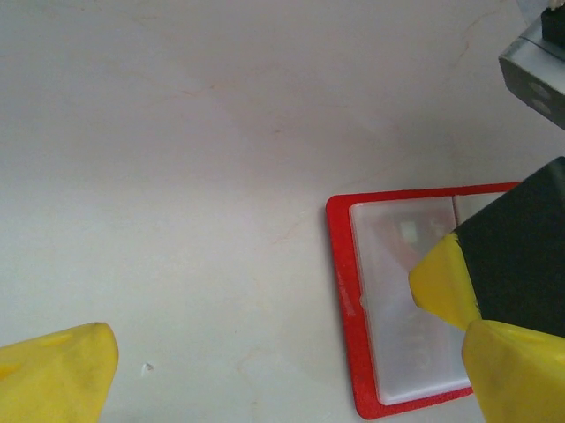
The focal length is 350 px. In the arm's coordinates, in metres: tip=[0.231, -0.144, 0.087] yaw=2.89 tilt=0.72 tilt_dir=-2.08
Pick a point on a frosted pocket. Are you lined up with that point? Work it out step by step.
Frosted pocket: pixel (402, 334)
Spot straight below the gripper: (253, 322)
Gap right in the picture ≈ 0.075 m
Gap up in the picture ≈ -0.008 m
Picture right, in the arm's axes = (cos(yaw), sin(yaw)) = (cos(2.89), sin(2.89)) = (-0.969, 0.249)
Picture up, in the arm's axes = (-sin(yaw), cos(yaw)) = (-0.249, -0.969)
Move = gap right · picture right + gap up · picture up = 0.075 · (-0.969, 0.249) + (-0.008) · (-0.249, -0.969) = (-0.071, 0.026) m
New position = tip + move = (0.231, -0.144) + (-0.071, 0.026) = (0.160, -0.118) m
Distance to move = √((-0.071)² + 0.026²) = 0.076 m
Lined up (within 0.02 m)? 0.076 ≥ 0.02, so no
